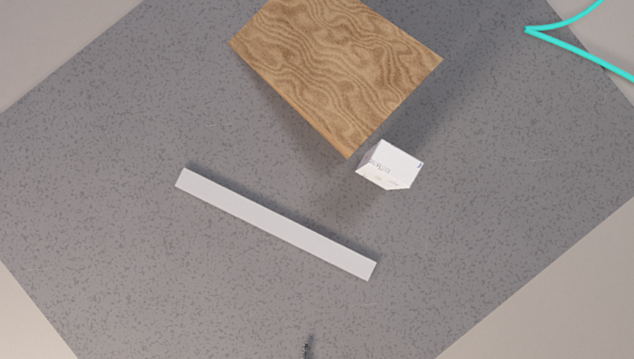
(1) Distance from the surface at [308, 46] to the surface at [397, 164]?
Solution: 166 millimeters.
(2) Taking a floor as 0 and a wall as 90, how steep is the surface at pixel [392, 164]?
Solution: 0 degrees.
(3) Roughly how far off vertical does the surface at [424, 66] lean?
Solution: 64 degrees.
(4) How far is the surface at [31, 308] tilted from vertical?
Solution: 89 degrees.
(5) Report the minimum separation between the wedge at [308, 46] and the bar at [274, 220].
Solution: 75 millimeters.
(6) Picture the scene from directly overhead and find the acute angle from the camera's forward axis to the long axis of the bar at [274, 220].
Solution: 63 degrees.
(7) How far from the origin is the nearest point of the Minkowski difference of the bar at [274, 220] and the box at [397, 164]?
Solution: 65 millimeters.
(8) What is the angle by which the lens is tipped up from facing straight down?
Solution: 2 degrees.
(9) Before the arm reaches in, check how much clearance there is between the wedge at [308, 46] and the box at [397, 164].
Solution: 8 millimeters.
